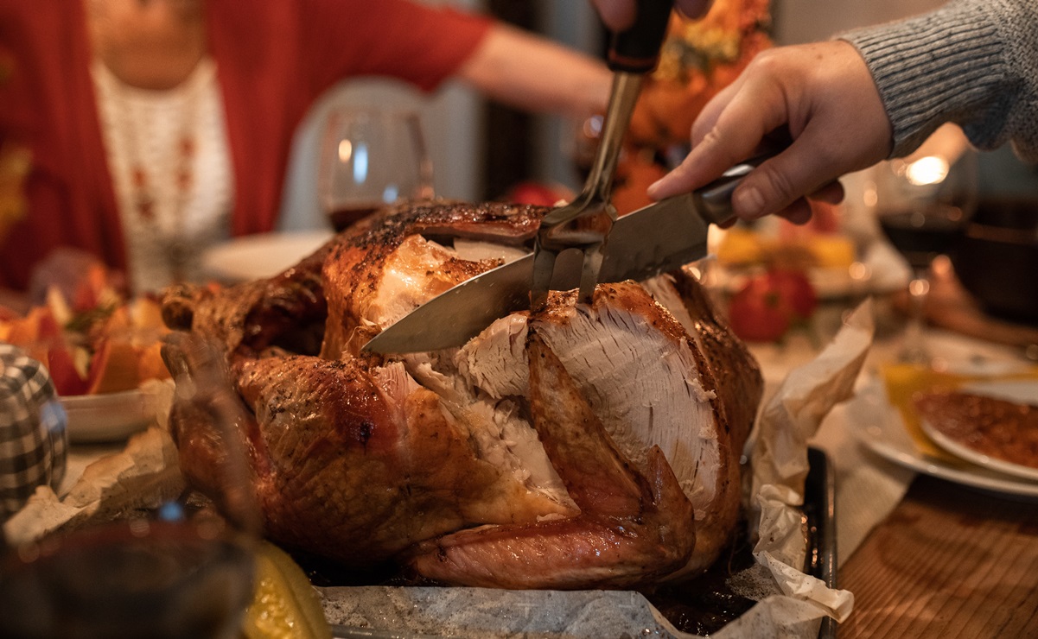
<question>What is the true length of the roasted turkey @ 479,414, not its size in pixels? Round it. Tell me briefly.</question>
<answer>13 in or so.</answer>
<question>What is the true length of the wine glass @ 926,219, not its size in pixels? Round it. Tell me briefly.</question>
<answer>9 in or so.</answer>
<question>Can you estimate how wide the wine glass @ 926,219 actually is? Round it. Tell me briefly.</question>
<answer>About 3 in, judging by the image.</answer>
<question>If you measured from the camera, would the knife blade @ 620,262 or the plate with food @ 807,258 be closer? Answer in a sentence.</question>
<answer>The knife blade is nearer the lens.</answer>
<question>Could you check which is nearer to the camera, the white plate @ 259,254 or the roasted turkey @ 479,414? Tell me briefly.</question>
<answer>Closer: the roasted turkey</answer>
